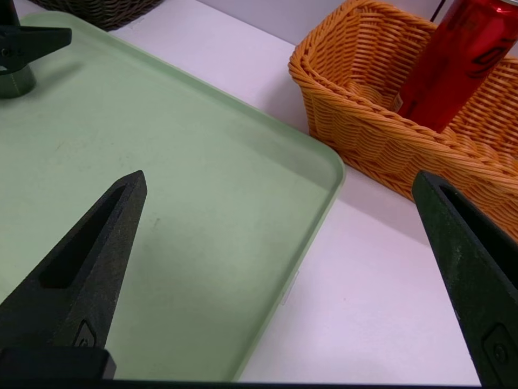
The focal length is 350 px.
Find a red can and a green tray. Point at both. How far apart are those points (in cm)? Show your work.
Red can: at (483, 26), depth ≈ 25.2 cm
Green tray: at (11, 163), depth ≈ 27.6 cm
Difference in the image plane ≈ 37.2 cm
Depth difference = 27.6 − 25.2 = 2.4 cm
Distance = √(difference in the image plane² + depth difference²) = √(37.2² + 2.4²) = 37.3 cm
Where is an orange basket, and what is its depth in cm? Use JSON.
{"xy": [510, 152], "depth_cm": 37.0}
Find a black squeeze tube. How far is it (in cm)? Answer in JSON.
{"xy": [11, 85], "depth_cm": 30.9}
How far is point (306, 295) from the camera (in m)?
0.252
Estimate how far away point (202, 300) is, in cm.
23.6
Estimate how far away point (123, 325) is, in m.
0.218
